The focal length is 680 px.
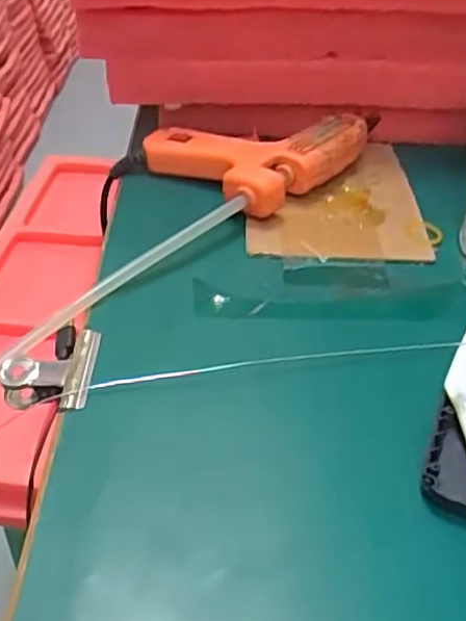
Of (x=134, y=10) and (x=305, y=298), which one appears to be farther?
(x=134, y=10)

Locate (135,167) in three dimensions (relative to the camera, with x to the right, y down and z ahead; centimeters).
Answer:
(-6.4, -9.2, 44.6)

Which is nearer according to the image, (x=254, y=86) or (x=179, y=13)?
(x=179, y=13)

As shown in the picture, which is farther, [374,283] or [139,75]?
[139,75]

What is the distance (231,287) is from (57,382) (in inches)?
4.17

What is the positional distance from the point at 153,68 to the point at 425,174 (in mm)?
201

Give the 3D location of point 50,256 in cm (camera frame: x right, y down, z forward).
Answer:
(-23.0, -6.8, 85.0)

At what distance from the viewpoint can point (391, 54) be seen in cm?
46.1

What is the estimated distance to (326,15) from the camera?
17.16 inches

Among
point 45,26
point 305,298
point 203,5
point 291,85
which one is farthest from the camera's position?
point 45,26

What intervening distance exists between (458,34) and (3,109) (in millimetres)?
1643

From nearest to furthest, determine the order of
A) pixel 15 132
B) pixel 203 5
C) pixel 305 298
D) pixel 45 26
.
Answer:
1. pixel 305 298
2. pixel 203 5
3. pixel 15 132
4. pixel 45 26

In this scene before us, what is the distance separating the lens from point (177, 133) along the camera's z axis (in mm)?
448

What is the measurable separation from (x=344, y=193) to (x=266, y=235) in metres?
0.067

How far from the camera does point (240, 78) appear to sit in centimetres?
47.0

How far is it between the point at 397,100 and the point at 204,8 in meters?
0.143

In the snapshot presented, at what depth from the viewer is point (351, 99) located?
0.476 meters

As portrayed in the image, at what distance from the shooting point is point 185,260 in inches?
14.70

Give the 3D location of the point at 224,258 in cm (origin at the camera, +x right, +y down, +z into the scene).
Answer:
(-0.5, -2.9, 38.1)

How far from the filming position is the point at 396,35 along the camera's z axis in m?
0.450

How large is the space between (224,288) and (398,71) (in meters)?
0.211

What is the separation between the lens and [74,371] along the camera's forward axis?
30.3 cm

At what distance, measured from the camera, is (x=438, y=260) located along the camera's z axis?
0.385 metres
